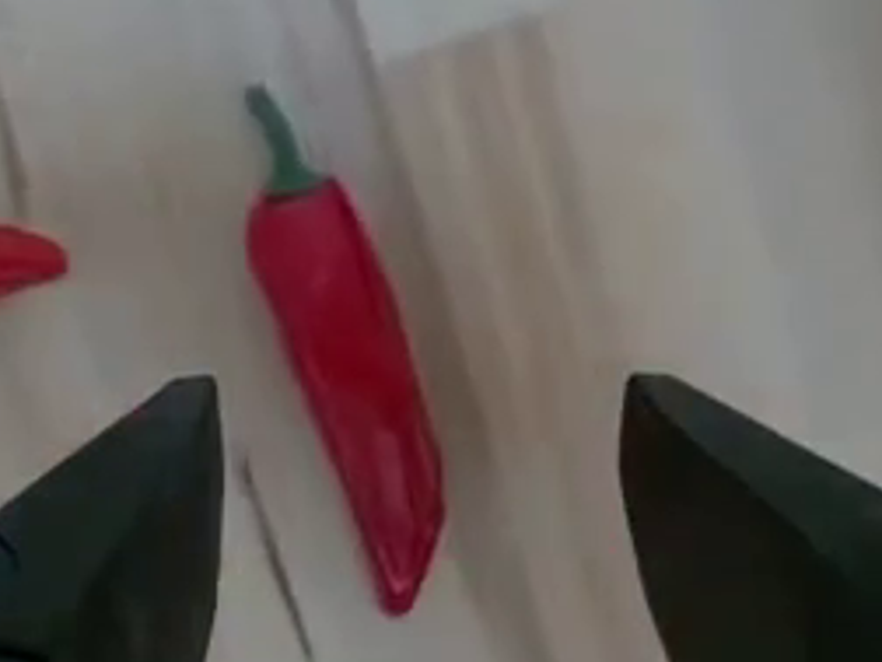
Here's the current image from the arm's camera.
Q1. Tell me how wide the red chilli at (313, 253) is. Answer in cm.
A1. 1.4cm

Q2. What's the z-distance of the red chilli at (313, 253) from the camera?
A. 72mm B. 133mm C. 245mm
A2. B.

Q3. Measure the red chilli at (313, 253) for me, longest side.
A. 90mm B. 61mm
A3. B.

